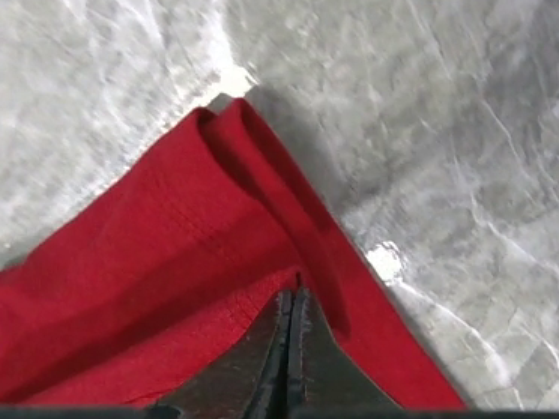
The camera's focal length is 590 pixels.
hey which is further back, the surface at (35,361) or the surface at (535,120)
The surface at (35,361)

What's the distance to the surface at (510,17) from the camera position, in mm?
160 mm

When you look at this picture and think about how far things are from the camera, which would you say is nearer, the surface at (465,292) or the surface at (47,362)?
The surface at (465,292)

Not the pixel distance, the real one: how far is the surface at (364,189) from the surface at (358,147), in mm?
14 mm

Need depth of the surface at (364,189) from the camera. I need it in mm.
188 mm

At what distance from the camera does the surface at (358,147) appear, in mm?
183 mm

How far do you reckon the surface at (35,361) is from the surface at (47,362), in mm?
5 mm

